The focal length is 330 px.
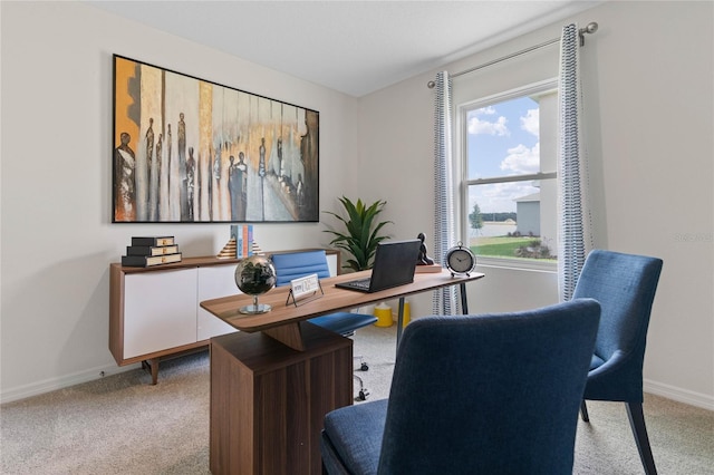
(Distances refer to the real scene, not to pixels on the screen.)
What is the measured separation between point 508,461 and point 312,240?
3176 mm

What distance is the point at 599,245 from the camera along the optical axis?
7.81 ft

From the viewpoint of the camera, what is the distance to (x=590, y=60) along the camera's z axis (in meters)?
2.41

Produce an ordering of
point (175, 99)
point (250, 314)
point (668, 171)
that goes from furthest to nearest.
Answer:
point (175, 99)
point (668, 171)
point (250, 314)

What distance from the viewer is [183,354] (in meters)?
2.51

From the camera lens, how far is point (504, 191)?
300cm

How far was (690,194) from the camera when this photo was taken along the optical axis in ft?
6.67

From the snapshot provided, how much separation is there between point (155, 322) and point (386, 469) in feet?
6.97

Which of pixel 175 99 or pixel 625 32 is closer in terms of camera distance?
pixel 625 32

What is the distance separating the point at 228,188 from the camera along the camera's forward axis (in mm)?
2998

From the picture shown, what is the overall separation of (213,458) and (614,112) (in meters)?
3.19

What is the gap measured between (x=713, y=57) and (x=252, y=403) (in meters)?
3.10

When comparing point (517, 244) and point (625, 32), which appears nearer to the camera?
point (625, 32)

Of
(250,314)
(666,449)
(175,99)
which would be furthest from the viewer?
(175,99)

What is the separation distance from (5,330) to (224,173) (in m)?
1.80

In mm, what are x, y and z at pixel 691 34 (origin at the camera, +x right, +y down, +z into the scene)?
(2059, -1255, 2020)

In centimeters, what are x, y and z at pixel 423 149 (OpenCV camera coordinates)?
(71, -93, 350)

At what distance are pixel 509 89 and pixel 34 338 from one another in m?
4.04

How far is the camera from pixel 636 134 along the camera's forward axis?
222cm

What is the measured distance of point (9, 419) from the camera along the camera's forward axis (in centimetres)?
188

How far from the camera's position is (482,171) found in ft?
10.3

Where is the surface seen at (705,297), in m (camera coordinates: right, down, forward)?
(2.13, 0.36, 2.00)
